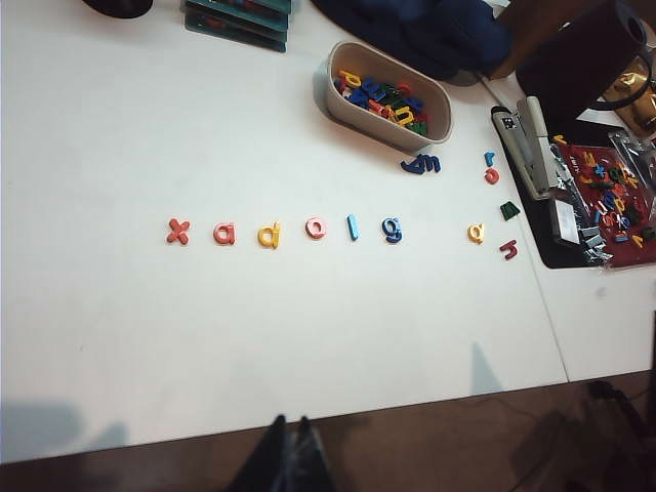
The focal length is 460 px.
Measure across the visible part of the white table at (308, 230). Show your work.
Actual size ≈ 64.5 cm
Edges: (6, 230), (530, 230)
Apparent size = 530 - 6 = 524 px
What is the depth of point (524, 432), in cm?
145.6
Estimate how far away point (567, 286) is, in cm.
68.7
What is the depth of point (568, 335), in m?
0.648
